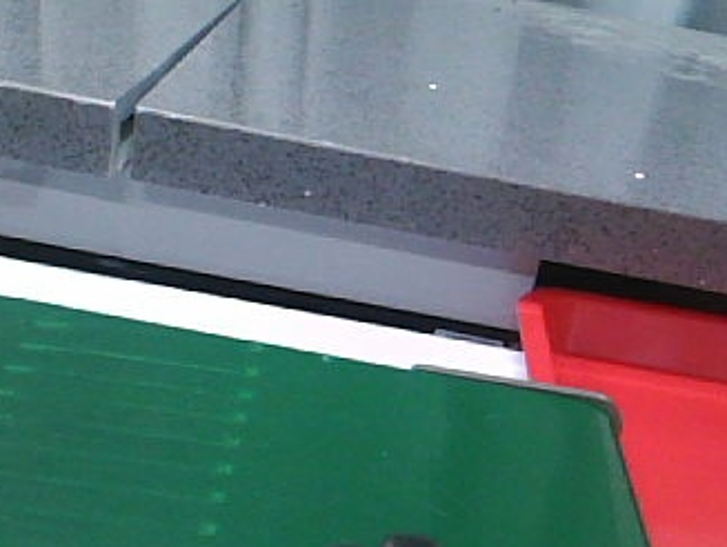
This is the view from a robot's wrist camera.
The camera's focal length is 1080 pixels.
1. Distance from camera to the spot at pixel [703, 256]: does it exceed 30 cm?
yes
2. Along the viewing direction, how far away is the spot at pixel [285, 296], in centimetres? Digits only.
58
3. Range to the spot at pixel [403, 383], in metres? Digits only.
0.38
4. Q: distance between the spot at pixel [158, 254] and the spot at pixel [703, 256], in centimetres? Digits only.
28
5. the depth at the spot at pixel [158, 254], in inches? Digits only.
23
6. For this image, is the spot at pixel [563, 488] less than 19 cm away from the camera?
no
